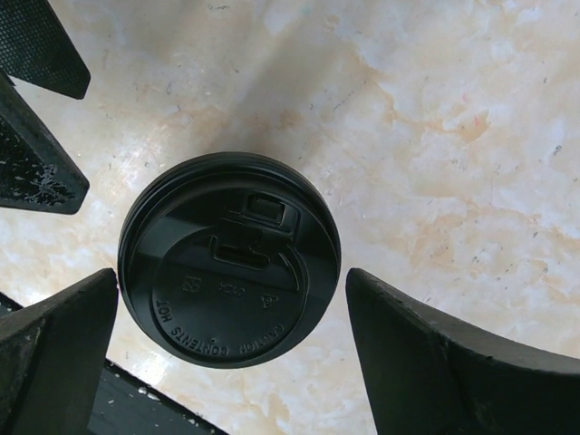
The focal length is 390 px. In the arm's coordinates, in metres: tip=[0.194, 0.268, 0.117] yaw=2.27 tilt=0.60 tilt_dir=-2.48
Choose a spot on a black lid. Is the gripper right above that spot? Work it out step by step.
Black lid: pixel (229, 245)
Where the gripper would land: (231, 274)
Offset right in the image ≈ -0.001 m
Offset up in the image ≈ 0.015 m
Image right, in the arm's axes = (cos(yaw), sin(yaw)) = (cos(2.27), sin(2.27)) = (-0.644, 0.765)
Image up, in the arm's axes = (-sin(yaw), cos(yaw)) = (-0.765, -0.644)
Move = offset right × image right + offset up × image up = -0.001 × (-0.644, 0.765) + 0.015 × (-0.765, -0.644) = (-0.011, -0.010) m
New position = tip + move = (0.194, 0.268) + (-0.011, -0.010) = (0.183, 0.258) m
Distance to move = √((-0.011)² + (-0.010)²) = 0.015 m
Lined up (within 0.02 m)? 0.015 < 0.02, so yes
